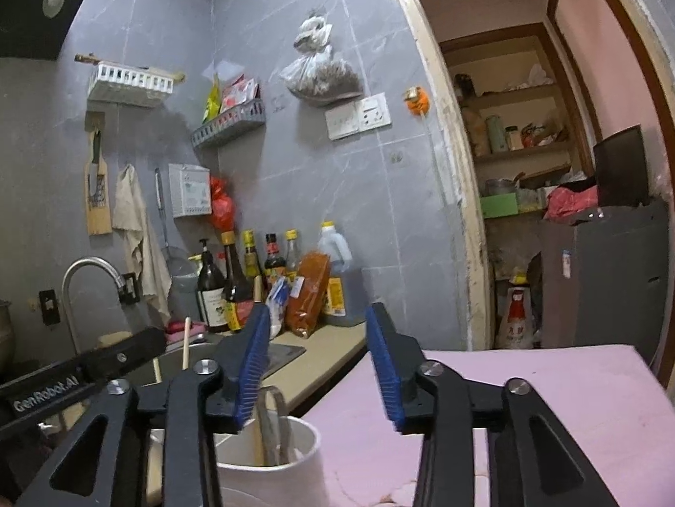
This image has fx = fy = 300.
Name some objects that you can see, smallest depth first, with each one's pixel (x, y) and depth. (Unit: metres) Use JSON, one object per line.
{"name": "silver faucet", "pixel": [100, 263], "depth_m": 0.475}
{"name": "white plastic basket", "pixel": [111, 82], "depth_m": 0.578}
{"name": "wooden cutting board", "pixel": [98, 214], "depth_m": 0.638}
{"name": "clear plastic jug", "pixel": [347, 302], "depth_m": 0.683}
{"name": "brown plastic package", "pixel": [305, 301], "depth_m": 0.689}
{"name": "beige cloth towel", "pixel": [145, 257], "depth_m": 0.698}
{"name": "gray plastic basket", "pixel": [236, 121], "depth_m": 0.816}
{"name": "white plastic basket", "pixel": [190, 184], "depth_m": 0.834}
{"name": "red plastic bag", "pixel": [222, 216], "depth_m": 0.914}

